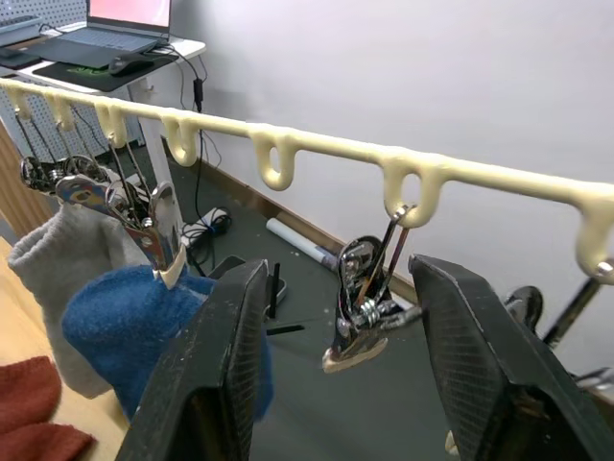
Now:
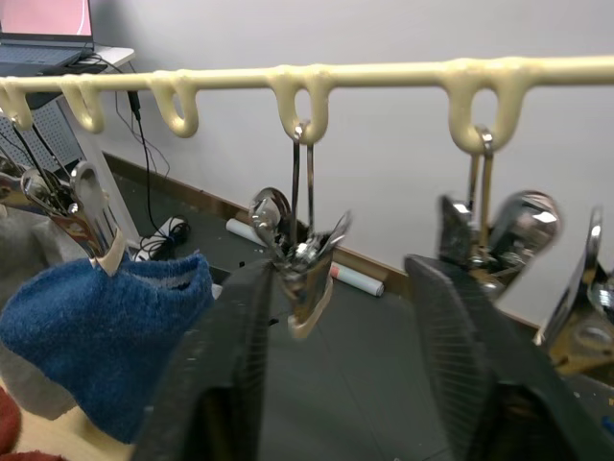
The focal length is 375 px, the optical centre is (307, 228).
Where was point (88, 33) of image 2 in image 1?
[166, 23]
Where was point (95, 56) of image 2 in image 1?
[169, 46]
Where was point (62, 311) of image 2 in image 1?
[121, 317]
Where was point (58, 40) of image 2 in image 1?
[137, 28]
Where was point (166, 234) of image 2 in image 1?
[208, 224]
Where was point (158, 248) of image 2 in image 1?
[199, 236]
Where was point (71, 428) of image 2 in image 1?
[104, 409]
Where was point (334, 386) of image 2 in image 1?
[351, 403]
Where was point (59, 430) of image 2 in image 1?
[93, 409]
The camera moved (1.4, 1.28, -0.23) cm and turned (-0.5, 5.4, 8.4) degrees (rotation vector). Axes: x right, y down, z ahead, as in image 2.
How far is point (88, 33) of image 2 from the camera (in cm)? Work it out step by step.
Match in image 1: (166, 23)
Lens distortion: small
Without the rotation = (166, 23) rotated by (0.5, -5.4, -8.4) degrees = (93, 36)
Shift in x = 93 - 88 = 5 px, too small to triangulate
Depth ≈ 95.1 cm
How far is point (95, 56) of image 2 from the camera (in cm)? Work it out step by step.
Match in image 1: (169, 46)
Lens distortion: small
Without the rotation = (169, 46) rotated by (0.5, -5.4, -8.4) degrees = (100, 60)
Shift in x = 100 - 95 = 5 px, too small to triangulate
Depth ≈ 93.6 cm
